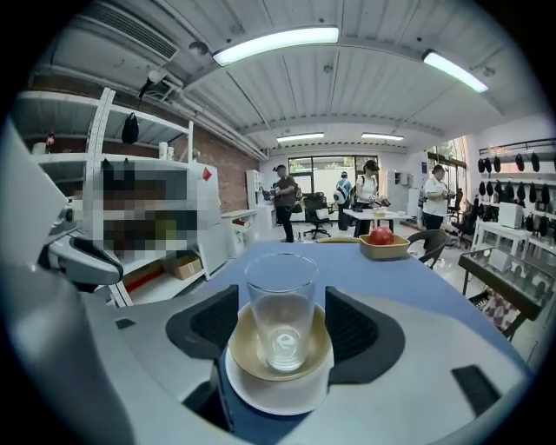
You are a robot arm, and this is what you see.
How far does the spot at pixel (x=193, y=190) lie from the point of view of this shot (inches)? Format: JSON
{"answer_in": 55.0}
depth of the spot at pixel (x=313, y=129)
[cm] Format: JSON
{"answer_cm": 318.8}
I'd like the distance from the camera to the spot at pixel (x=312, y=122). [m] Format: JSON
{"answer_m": 2.568}
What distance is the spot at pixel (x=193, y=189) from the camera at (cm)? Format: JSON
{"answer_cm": 139.7}
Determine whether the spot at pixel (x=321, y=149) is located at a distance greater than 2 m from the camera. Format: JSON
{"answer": true}
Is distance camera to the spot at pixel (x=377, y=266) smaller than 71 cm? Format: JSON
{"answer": true}
